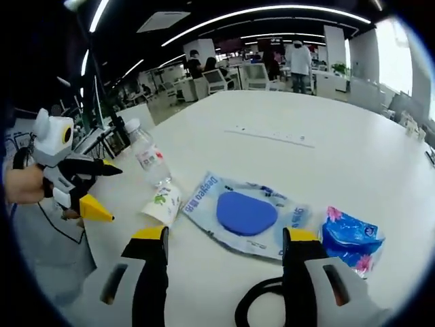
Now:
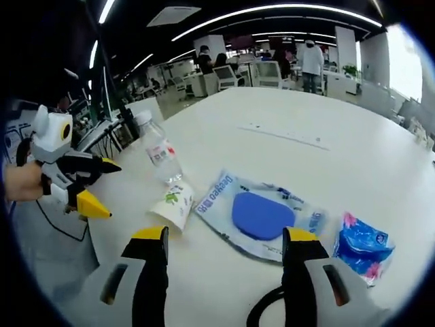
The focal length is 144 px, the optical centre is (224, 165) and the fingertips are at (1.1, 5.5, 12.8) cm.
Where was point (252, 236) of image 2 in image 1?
[236, 233]
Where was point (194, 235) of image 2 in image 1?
[182, 233]
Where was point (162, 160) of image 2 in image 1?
[150, 164]
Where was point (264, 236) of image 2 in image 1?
[248, 231]
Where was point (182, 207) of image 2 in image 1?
[170, 207]
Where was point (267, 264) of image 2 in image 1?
[251, 259]
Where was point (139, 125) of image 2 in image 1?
[129, 133]
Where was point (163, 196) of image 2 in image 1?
[152, 198]
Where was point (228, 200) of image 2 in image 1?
[213, 200]
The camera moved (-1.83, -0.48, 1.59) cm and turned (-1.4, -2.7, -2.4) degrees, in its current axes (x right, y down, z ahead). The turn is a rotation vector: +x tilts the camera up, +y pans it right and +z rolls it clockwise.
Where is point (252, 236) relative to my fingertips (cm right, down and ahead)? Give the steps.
Same point in image 1: (236, 233)
Lens distortion: too large to triangulate
Depth ≈ 19.5 cm
Right of the camera ≈ 4.3 cm
Down from the camera ≈ 10.7 cm
From the fingertips = (right, down, depth) - fingertips = (4.3, 10.7, 19.5) - (1.1, 5.5, 12.8) = (3.2, 5.2, 6.7) cm
Between the fingers? no
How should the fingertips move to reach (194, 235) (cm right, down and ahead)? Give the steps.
Same point in image 1: (182, 233)
Lens distortion: too large to triangulate
Depth ≈ 22.1 cm
Right of the camera ≈ -5.0 cm
Down from the camera ≈ 11.9 cm
From the fingertips = (right, down, depth) - fingertips = (-5.0, 11.9, 22.1) - (1.1, 5.5, 12.8) = (-6.1, 6.4, 9.3) cm
Between the fingers? no
